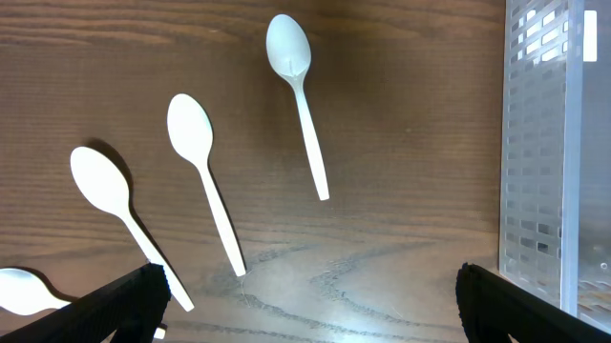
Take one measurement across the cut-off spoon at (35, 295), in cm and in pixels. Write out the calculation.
Actual size ≈ 3.5 cm
Edge pixels: (35, 273), (35, 312)
Apparent size = 312 − 273 = 39 px
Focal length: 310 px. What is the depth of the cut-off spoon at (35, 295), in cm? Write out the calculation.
Depth = focal length × actual size ÷ apparent size = 310 × 3.5 ÷ 39 = 27.8 cm
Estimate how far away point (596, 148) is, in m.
0.266
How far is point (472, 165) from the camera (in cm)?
27.0
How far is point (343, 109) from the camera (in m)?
0.272
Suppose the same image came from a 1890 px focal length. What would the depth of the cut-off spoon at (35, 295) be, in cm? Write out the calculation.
Depth = focal length × actual size ÷ apparent size = 1890 × 3.5 ÷ 39 = 169.6 cm
